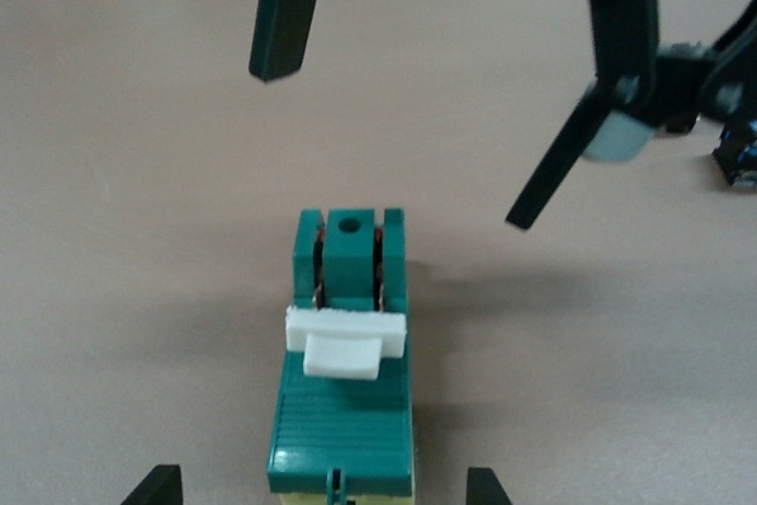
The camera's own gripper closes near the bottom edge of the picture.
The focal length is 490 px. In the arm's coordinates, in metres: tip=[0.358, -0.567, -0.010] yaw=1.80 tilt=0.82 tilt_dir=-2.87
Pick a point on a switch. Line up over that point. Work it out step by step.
Switch: pixel (342, 388)
Where the gripper would land: (324, 495)
Error right in the image: about 0.009 m
Error up in the image: about 0.024 m
Image right, in the arm's axes = (cos(yaw), sin(yaw)) = (cos(1.80), sin(1.80)) = (-0.227, 0.974)
Image up, in the arm's axes = (-sin(yaw), cos(yaw)) = (-0.974, -0.227)
Move = error right * image right + error up * image up = 0.009 * (-0.227, 0.974) + 0.024 * (-0.974, -0.227) = (-0.025, 0.003) m
Target = tip + move = (0.358, -0.567) + (-0.025, 0.003) = (0.333, -0.564) m
Length of the move = sqrt((-0.025)^2 + 0.003^2) = 0.025 m
Already lined up (within 0.02 m)? 0.025 >= 0.02, so no
